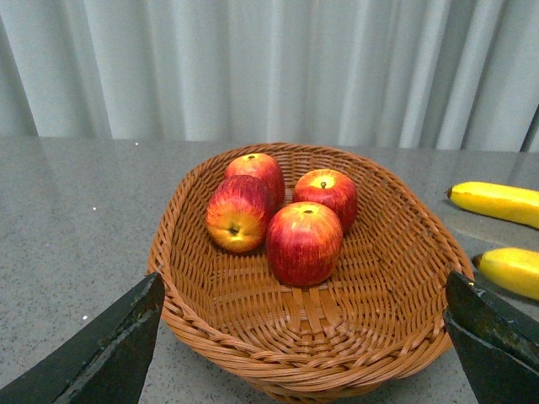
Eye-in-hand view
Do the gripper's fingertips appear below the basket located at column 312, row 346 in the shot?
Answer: No
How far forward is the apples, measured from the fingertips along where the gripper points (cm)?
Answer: Approximately 14.2 cm
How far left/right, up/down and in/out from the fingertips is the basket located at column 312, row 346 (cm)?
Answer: 2.2 cm to the right / 14.1 cm down / 8.3 cm forward
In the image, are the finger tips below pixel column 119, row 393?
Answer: No
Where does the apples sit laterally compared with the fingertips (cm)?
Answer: 1.9 cm to the right
